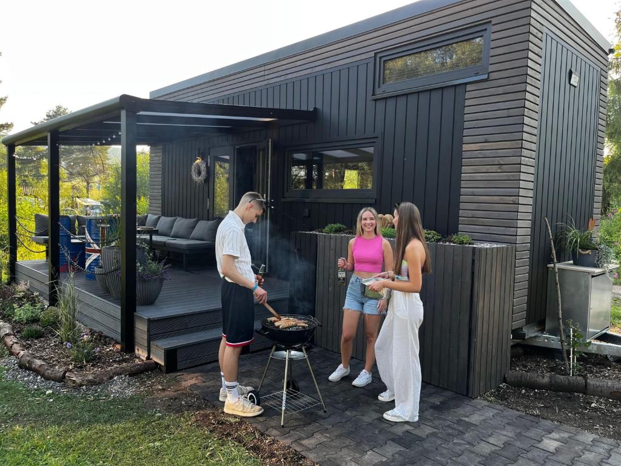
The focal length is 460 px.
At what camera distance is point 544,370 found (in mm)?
4566

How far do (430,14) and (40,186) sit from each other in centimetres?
1176

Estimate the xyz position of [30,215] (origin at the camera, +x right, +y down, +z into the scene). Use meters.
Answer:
(-6.66, -0.43, 10.88)

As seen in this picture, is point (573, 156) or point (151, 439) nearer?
point (151, 439)

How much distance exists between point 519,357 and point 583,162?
273 centimetres

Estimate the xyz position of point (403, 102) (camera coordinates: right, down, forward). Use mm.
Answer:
(1092, -1533, 5359)

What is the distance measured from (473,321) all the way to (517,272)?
1.12m

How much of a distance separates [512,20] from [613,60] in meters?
13.5

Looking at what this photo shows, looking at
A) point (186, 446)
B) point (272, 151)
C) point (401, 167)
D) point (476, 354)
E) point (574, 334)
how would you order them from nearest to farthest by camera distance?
point (186, 446) → point (476, 354) → point (574, 334) → point (401, 167) → point (272, 151)

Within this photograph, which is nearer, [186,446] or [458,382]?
[186,446]

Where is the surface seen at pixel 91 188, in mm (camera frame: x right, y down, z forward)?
(-17815, -3622, 37125)

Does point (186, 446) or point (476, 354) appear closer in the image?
point (186, 446)

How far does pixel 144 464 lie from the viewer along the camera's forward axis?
2.68 metres

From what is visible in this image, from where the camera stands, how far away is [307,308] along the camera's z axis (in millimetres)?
5512

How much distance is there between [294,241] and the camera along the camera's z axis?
5.82 metres

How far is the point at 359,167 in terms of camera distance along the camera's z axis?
19.3 ft

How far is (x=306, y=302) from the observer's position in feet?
18.1

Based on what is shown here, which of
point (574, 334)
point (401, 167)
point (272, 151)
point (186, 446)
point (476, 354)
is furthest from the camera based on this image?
point (272, 151)

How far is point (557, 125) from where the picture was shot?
5.08 m

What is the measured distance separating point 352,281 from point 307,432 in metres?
1.36

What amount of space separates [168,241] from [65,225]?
1566 millimetres

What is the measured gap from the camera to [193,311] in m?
4.67

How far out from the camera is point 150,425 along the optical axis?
3.18 m
